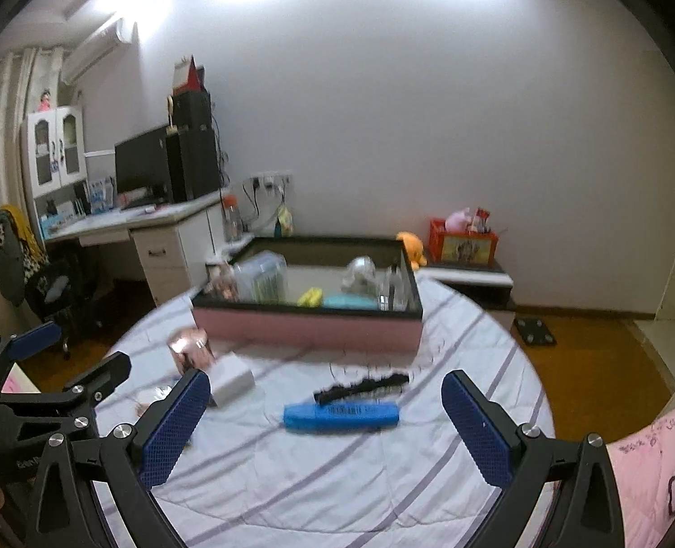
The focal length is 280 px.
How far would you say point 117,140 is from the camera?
1.340 m

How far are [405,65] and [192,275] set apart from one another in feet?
4.710

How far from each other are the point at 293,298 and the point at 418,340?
194 mm

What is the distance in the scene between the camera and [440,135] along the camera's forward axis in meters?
1.195

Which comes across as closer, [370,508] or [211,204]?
[370,508]

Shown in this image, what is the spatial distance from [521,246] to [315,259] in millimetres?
1424

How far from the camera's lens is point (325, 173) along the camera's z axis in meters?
1.354

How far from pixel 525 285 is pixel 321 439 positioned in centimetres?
174.4

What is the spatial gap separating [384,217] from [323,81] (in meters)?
0.782

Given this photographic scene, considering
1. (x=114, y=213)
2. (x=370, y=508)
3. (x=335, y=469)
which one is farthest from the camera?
(x=114, y=213)

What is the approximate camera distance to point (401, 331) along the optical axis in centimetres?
28.8

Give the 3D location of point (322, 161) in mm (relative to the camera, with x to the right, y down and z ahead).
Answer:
(-71, -574, 1328)

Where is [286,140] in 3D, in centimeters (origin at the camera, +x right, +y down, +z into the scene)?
(-25.1, -69.3, 129.5)

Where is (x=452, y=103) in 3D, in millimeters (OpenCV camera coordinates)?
(575, -858, 1107)

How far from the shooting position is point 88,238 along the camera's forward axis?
1.061 meters

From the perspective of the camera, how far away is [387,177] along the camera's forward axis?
132.6 cm

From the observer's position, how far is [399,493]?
15.3 cm

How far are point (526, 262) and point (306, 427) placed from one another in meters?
1.685

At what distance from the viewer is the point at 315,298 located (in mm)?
380

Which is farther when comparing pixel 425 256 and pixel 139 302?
pixel 139 302

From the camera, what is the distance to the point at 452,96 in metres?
1.092

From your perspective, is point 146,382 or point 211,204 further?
point 211,204

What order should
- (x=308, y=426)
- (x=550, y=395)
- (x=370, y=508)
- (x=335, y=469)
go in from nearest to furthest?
1. (x=370, y=508)
2. (x=335, y=469)
3. (x=308, y=426)
4. (x=550, y=395)
